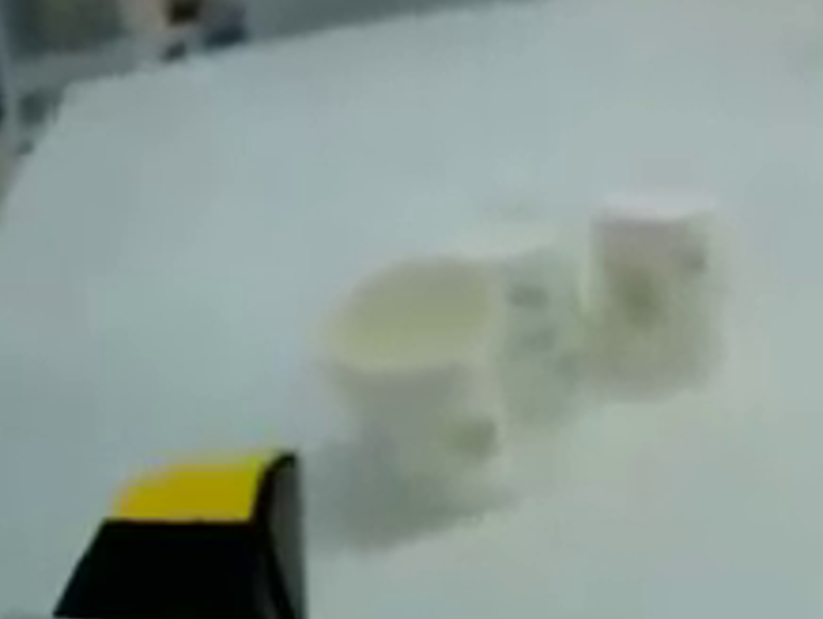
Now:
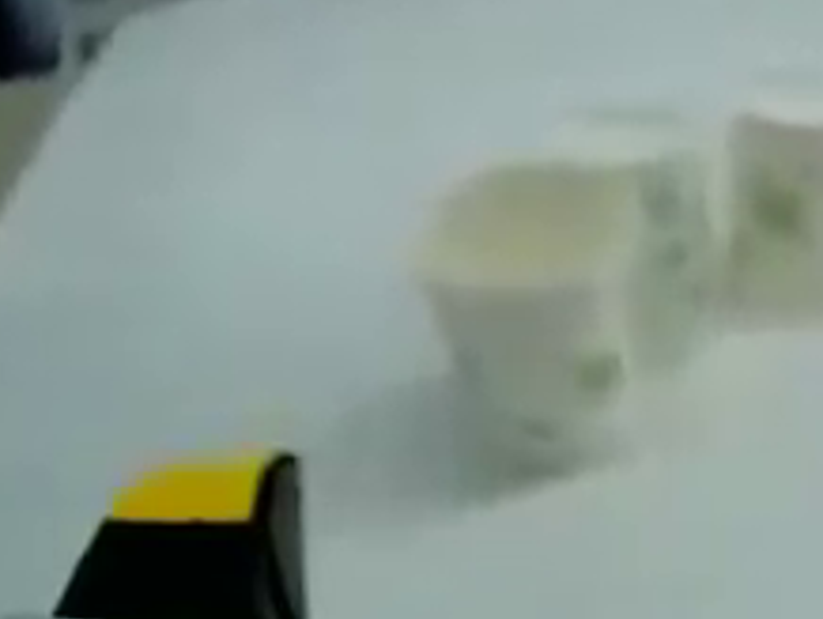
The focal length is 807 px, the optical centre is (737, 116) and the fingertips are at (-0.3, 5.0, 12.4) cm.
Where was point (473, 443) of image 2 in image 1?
[379, 499]
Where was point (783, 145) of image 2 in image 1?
[637, 238]
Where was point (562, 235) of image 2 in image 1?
[443, 322]
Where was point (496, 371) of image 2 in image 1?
[397, 438]
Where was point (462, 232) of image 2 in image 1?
[365, 320]
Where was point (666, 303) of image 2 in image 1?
[537, 379]
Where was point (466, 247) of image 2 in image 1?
[366, 334]
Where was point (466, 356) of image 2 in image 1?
[370, 426]
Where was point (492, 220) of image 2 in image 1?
[389, 310]
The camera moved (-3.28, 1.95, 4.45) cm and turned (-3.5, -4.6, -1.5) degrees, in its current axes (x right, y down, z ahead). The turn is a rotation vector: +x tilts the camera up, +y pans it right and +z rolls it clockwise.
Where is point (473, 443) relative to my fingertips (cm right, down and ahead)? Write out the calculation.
Same point in image 1: (379, 499)
Lens distortion: too large to triangulate
Depth ≈ 25.3 cm
Right of the camera ≈ -9.2 cm
Down from the camera ≈ 11.3 cm
From the fingertips = (right, down, depth) - fingertips = (-9.2, 11.3, 25.3) - (-0.3, 5.0, 12.4) = (-8.9, 6.3, 12.9) cm
Between the fingers? no
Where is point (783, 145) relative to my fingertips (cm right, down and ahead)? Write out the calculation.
Same point in image 1: (637, 238)
Lens distortion: small
Corrected for the turn = (637, 238) rotated by (3.5, 4.6, 1.5) degrees = (700, 186)
Shift in x = 700 - 783 = -83 px
Pixels from centre = 700 - 737 = -37 px
Depth = (focal length · move right - pixels from centre · move ahead) / shift = (807 · (-3.28) - (-37) · 4.45) / (-83) = (-2646.96 - (-164.65)) / (-83) = -2482.31 / (-83) = 29.9 cm
Right of the camera = (x - centre x) · depth / focal length = (783 - 737) · 29.9 / 807 = 1.7 cm
Down from the camera = (y - centre y) · depth / focal length = (145 - 116) · 29.9 / 807 = 1.1 cm
From the fingertips = (right, down, depth) - fingertips = (1.7, 1.1, 29.9) - (-0.3, 5.0, 12.4) = (2.0, -3.9, 17.5) cm
Between the fingers? no
